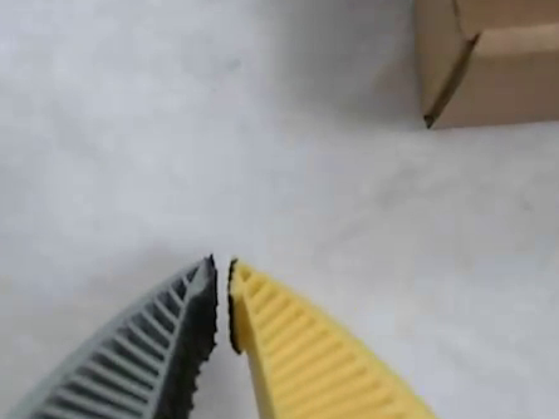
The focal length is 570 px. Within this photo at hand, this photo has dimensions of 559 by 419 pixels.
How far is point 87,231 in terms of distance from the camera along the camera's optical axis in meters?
0.15

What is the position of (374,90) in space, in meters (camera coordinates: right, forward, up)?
(0.025, 0.148, 0.031)

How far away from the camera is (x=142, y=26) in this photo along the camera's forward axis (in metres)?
0.16

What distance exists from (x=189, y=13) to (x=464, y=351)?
11.4 cm

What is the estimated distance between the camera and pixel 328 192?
0.481ft

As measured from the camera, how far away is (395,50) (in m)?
0.15

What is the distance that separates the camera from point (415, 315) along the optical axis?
5.56 inches

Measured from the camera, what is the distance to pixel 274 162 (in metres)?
0.15

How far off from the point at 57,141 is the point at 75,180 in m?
0.01

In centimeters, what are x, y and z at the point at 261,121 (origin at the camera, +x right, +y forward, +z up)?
(-0.5, 15.0, 2.4)

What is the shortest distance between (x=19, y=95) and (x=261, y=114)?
7.1 centimetres

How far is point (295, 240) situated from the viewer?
0.15m

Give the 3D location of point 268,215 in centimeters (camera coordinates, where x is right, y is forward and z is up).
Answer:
(-0.3, 14.8, -0.1)

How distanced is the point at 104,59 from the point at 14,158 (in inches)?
1.49

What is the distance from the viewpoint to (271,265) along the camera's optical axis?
14.7cm

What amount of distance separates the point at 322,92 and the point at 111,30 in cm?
6.3

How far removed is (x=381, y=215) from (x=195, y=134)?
54 mm

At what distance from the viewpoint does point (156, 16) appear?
6.17 inches
